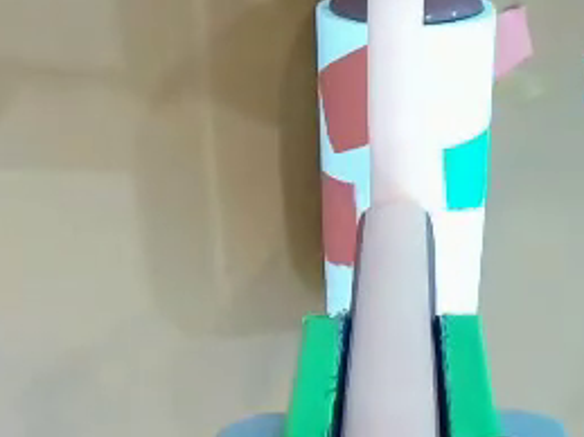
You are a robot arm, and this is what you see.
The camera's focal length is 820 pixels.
| the surface at (x=271, y=163) to the surface at (x=303, y=88) straight line | 2 cm. |
| the surface at (x=21, y=70) depth | 18 cm. |
| farther one between the surface at (x=62, y=28) and the surface at (x=271, y=163) | The surface at (x=271, y=163). |
